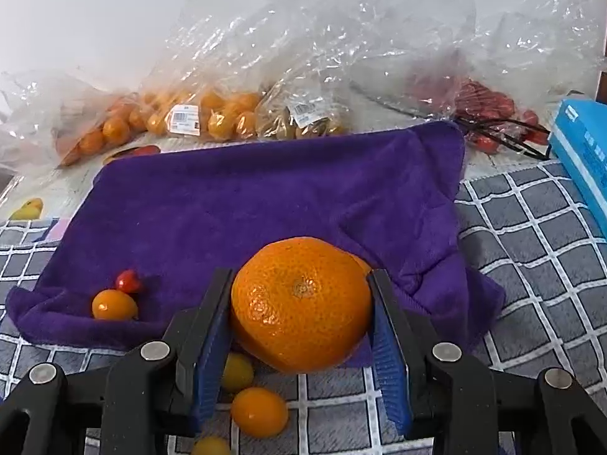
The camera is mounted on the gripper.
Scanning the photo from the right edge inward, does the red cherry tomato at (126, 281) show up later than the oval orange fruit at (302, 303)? yes
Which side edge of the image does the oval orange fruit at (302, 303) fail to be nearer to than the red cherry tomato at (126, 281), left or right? left
